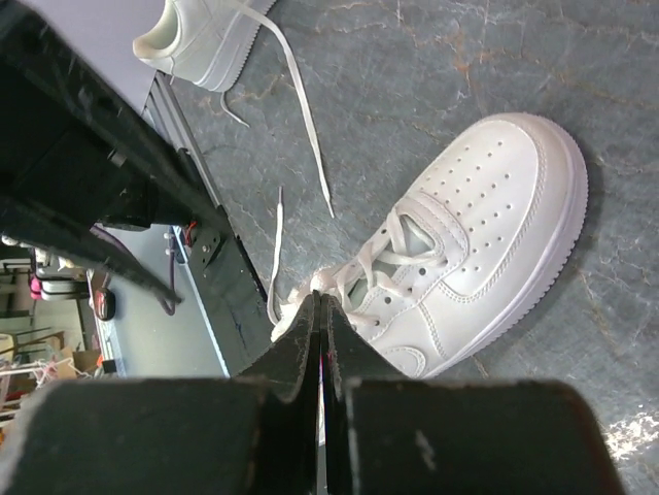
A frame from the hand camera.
depth to pixel [228, 219]: 522 millimeters
depth to pixel [102, 128]: 176 millimeters
depth to pixel [81, 257]: 184 millimeters
depth to pixel [305, 103]: 413 millimeters
depth to pixel [631, 107]: 214 millimeters
depth to pixel [399, 71]: 329 millimeters
pixel [627, 394] camera range: 212 millimeters
